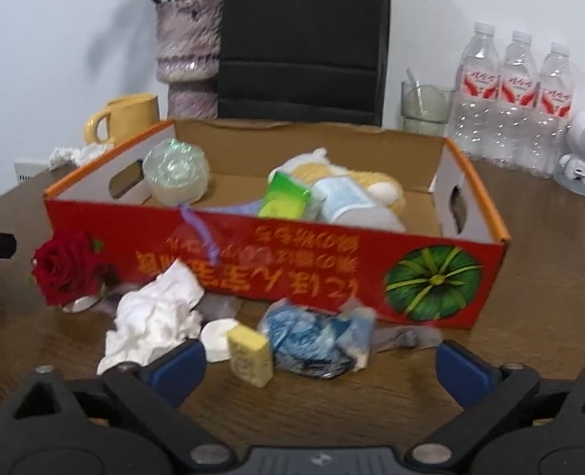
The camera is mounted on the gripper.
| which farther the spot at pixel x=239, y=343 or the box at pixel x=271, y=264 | the box at pixel x=271, y=264 |
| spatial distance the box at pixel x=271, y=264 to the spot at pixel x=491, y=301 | 16.9 cm |
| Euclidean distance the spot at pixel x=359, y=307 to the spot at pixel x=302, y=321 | 4.4 cm |
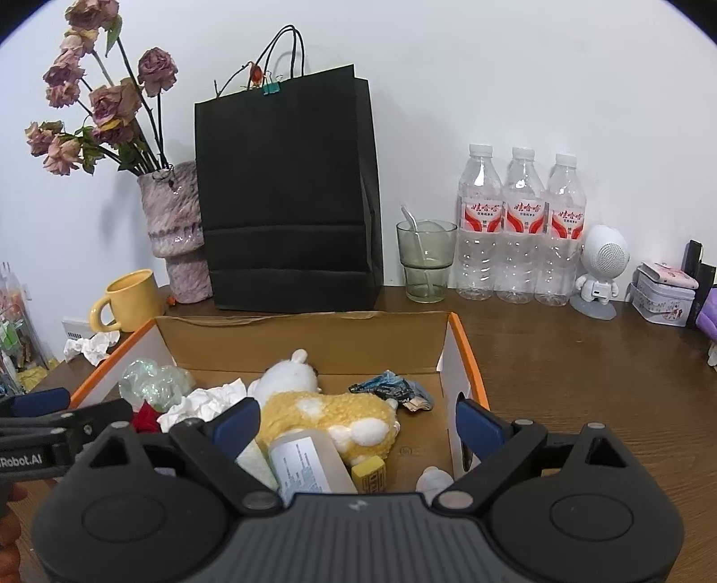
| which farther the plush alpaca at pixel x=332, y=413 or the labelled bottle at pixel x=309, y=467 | the plush alpaca |
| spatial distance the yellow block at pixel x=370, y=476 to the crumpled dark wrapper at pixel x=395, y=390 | 7.4 cm |
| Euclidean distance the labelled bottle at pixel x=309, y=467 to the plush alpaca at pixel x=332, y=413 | 5.6 cm |
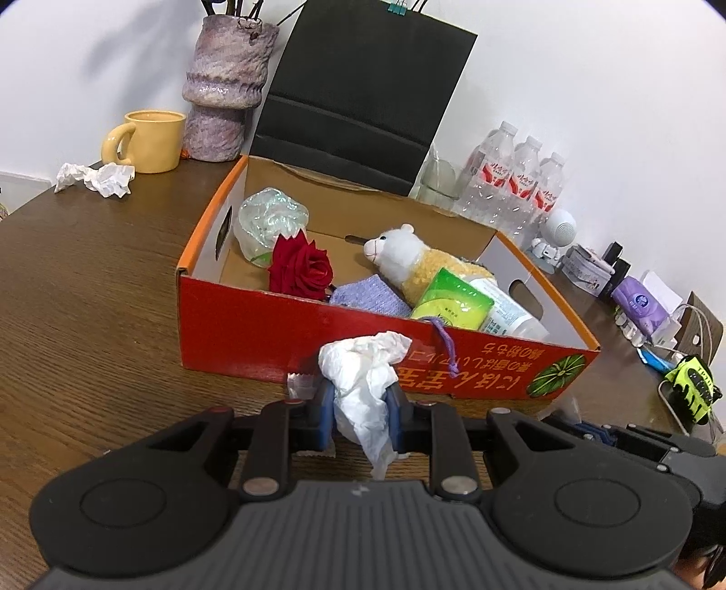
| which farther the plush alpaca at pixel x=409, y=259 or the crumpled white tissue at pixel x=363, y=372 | the plush alpaca |
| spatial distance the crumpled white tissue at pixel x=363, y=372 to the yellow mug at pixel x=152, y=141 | 42.6 cm |
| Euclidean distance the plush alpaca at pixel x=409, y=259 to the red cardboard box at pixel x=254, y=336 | 18.0 cm |
